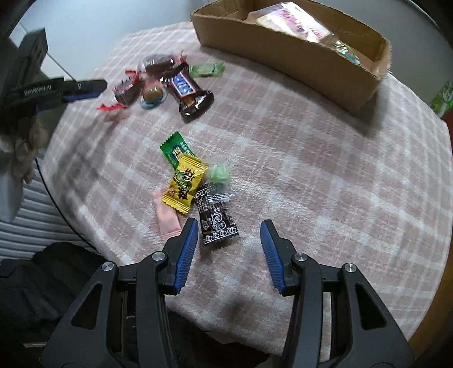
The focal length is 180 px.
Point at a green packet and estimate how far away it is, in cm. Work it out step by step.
Position in the image: (174, 149)
Edge pixels: (165, 157), (186, 143)
Apparent size = √((186 - 165)² + (157 - 143)²) = 25 px
True size ≈ 2.4 cm
Depth = focal length × true size / apparent size = 180 × 2.4 / 25 = 17.3 cm
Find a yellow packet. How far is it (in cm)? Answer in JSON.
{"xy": [187, 183], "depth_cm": 14.4}
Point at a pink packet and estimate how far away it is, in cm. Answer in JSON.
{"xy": [168, 219], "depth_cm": 14.4}
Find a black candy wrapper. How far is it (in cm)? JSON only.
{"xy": [217, 222], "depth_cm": 13.1}
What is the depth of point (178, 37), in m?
0.240
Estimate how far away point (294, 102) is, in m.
0.162
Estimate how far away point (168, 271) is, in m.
0.068
